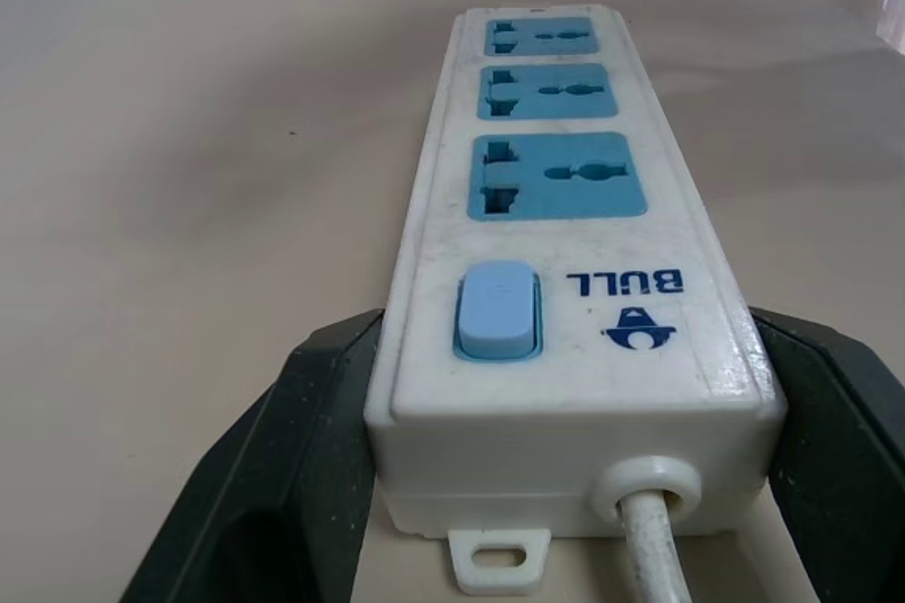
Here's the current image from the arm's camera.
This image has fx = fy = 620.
Which is narrower in reality: the small blue switch or the power strip?

The small blue switch.

How far should the power strip at (572,362) move left/right, up/down and forward/back, in the camera's frame, to reach where the small blue switch at (498,292) is?

Left: 0.010 m; up: 0.010 m; forward: 0.007 m.

